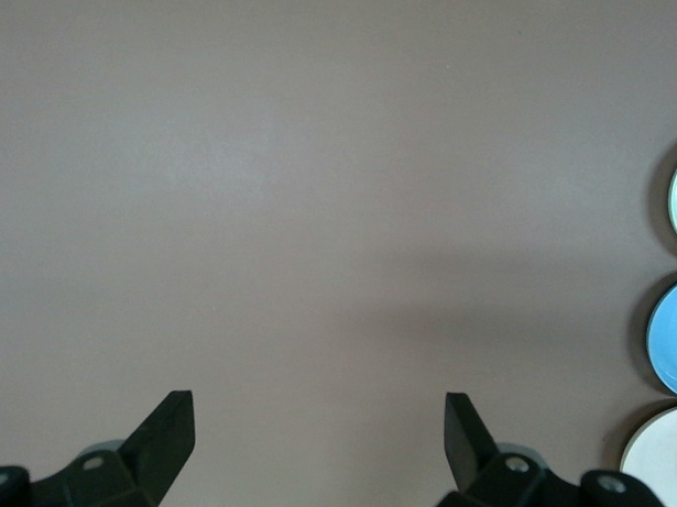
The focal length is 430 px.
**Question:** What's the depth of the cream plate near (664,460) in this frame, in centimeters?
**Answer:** Estimated at 61.4 centimeters.

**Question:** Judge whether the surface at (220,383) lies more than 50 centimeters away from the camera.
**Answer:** Yes.

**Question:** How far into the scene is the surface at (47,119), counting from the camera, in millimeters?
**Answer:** Approximately 603 millimeters.

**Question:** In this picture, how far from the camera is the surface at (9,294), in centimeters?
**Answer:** 63.0 centimeters.

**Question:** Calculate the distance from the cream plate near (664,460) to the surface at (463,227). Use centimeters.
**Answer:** I'd say 45.6 centimeters.

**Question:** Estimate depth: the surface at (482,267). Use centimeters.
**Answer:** About 60.8 centimeters from the camera.

